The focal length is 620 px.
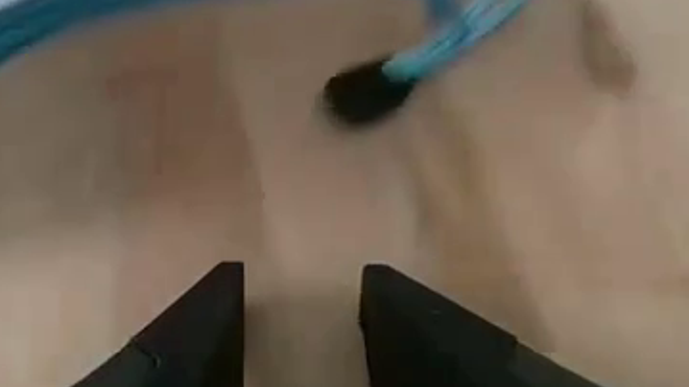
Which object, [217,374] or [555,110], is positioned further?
[555,110]

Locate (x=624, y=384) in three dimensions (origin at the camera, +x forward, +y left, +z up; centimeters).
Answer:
(11.3, -4.7, -3.2)

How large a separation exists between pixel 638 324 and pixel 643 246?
0.63 inches

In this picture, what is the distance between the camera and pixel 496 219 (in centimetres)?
12.6

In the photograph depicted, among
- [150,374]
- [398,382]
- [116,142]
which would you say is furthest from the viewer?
[116,142]

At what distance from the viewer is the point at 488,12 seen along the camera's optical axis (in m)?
0.15

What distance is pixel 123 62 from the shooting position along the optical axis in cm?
13.3

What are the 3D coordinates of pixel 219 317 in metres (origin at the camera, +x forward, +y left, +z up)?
(0.079, 0.016, -0.016)

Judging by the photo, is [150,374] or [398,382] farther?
[398,382]

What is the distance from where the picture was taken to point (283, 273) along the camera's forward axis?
11.5 cm

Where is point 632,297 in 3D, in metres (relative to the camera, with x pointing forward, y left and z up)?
(0.121, -0.051, -0.019)

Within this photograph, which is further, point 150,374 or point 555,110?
point 555,110

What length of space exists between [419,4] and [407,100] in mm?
28

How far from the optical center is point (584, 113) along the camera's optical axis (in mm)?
140

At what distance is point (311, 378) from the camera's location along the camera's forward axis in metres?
0.11

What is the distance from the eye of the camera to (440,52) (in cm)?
14.3

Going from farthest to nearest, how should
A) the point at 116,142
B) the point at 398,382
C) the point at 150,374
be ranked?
the point at 116,142, the point at 398,382, the point at 150,374

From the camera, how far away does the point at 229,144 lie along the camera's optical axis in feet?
0.41

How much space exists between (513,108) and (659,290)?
0.147ft

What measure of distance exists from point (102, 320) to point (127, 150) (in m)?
0.04

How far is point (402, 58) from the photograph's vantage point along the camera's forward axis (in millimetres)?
141

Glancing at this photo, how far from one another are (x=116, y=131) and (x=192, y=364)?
7.4 centimetres

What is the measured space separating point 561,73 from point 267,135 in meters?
0.07
